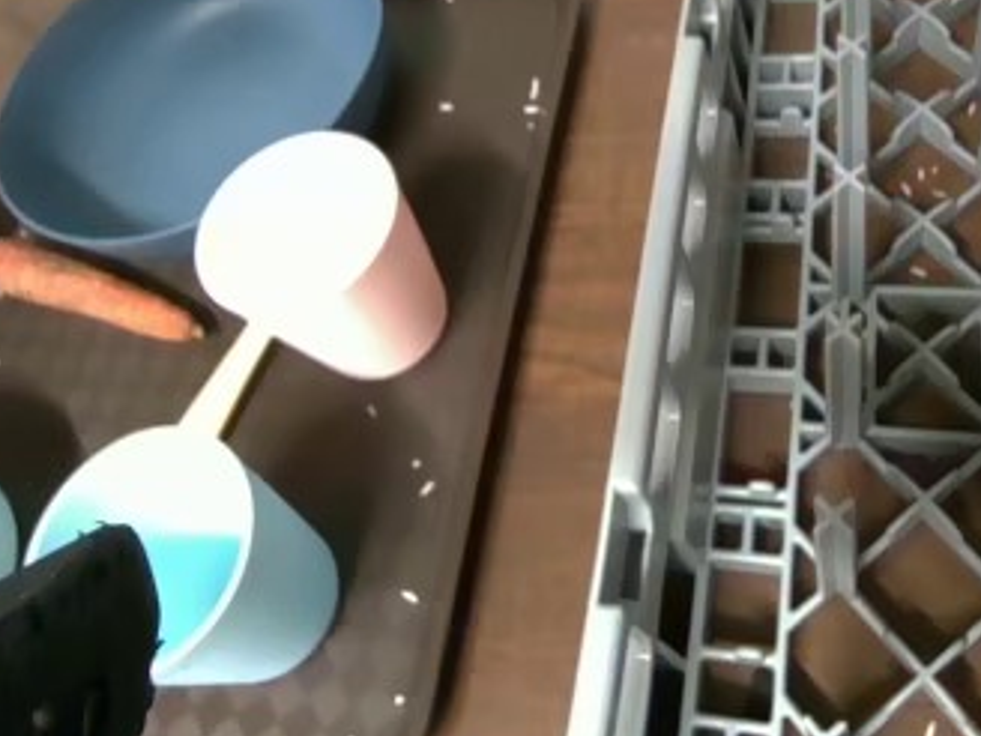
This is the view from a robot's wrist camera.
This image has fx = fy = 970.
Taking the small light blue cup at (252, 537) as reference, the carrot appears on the left side in the photo.
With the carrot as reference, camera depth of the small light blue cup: closer.
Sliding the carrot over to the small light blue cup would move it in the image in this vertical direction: down.
